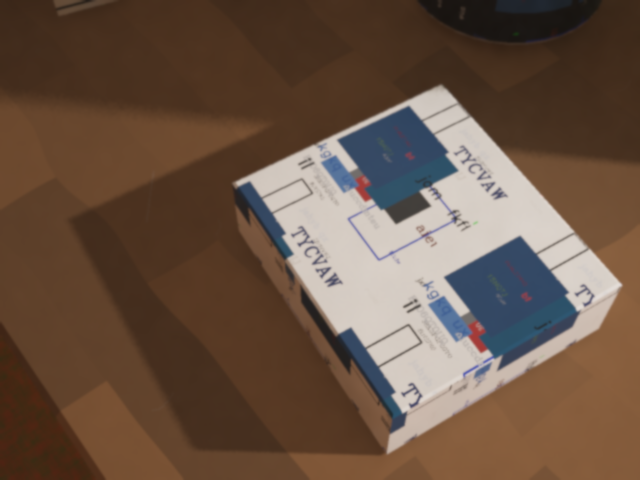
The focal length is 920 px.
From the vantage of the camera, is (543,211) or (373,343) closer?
(373,343)

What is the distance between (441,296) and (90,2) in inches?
7.11

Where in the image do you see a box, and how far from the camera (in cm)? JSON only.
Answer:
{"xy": [420, 263], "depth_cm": 24.7}

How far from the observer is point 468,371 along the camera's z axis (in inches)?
9.07

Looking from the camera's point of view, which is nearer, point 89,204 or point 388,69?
point 89,204

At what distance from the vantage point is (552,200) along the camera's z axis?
291 millimetres

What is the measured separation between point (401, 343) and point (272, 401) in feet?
0.143

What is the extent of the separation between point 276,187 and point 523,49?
119 mm

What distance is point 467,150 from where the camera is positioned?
268mm

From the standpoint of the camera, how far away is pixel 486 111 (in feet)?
1.019

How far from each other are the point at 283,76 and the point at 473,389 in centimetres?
13.4

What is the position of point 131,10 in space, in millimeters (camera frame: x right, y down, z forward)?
(-69, -84, 338)

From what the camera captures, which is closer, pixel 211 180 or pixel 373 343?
pixel 373 343

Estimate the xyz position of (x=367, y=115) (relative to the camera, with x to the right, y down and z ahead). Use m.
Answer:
(0.016, -0.042, 0.310)

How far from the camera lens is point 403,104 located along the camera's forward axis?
27.8 centimetres

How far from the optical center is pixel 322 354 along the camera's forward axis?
0.850 feet

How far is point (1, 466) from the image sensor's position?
882 mm

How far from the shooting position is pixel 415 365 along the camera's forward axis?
0.758ft
